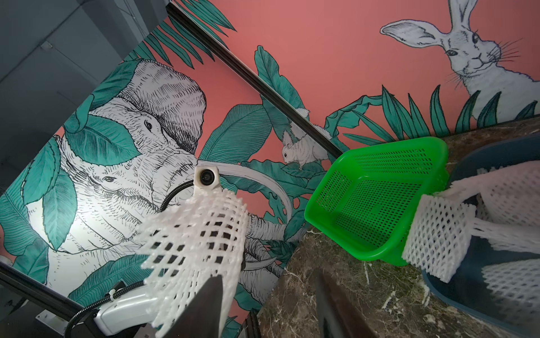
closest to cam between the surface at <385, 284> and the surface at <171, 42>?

The surface at <385, 284>

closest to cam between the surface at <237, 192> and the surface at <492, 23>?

The surface at <492, 23>

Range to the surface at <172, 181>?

70.9 centimeters

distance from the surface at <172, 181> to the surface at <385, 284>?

70.1 centimeters

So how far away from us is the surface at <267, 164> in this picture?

80.0 centimeters

